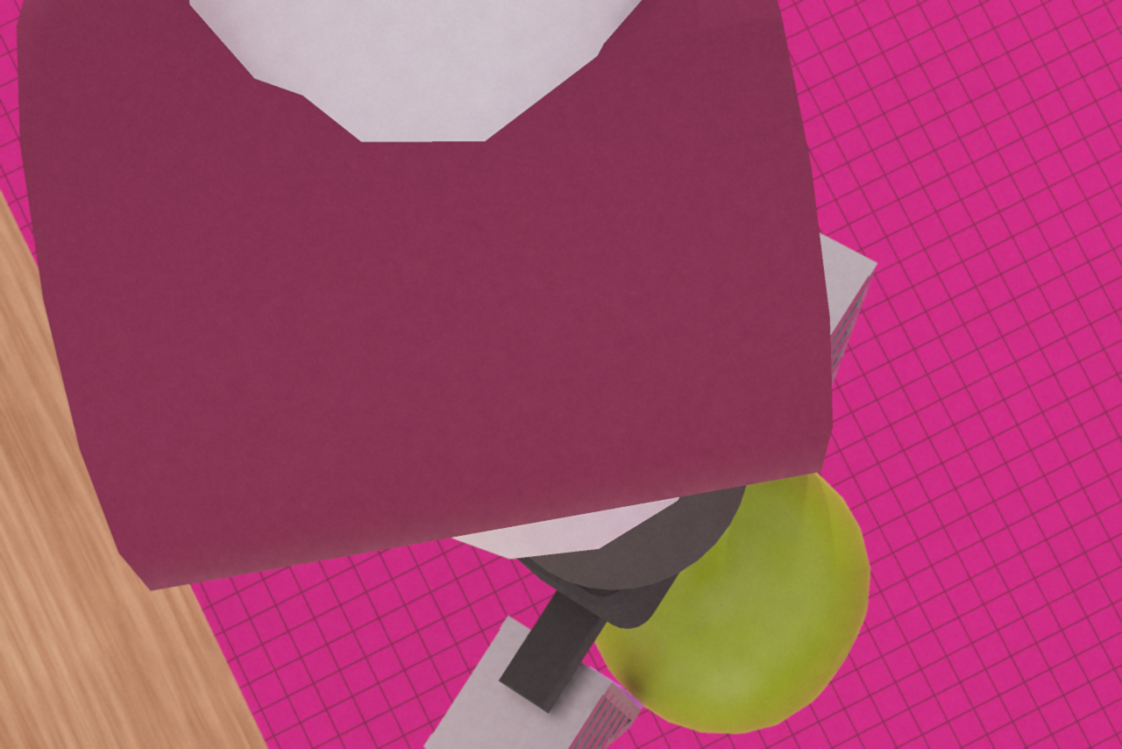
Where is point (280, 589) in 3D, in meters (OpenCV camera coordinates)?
(-0.105, 0.081, 0.814)

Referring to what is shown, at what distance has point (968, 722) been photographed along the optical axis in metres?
0.81

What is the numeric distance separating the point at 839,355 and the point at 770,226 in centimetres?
24.1

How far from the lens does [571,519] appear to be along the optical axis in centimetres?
36.9

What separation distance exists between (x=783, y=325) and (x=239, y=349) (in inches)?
2.92

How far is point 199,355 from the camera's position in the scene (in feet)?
0.96

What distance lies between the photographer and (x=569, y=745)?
48.4 centimetres

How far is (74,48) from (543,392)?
0.08m

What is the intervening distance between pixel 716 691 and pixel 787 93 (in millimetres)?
274

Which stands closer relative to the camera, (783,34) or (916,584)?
(783,34)

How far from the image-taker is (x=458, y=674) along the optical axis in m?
0.81

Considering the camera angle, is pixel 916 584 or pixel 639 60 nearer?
pixel 639 60

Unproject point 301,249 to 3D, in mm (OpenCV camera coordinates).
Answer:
(-35, -17, 289)

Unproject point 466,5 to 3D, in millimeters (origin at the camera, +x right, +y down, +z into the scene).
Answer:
(-12, -48, 282)

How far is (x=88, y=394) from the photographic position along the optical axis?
29.3cm

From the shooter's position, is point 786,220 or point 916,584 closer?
point 786,220

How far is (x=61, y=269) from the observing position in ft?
0.95

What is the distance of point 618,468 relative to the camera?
12.35 inches

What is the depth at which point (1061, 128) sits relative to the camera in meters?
0.84

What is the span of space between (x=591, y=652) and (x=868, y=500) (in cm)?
11.9
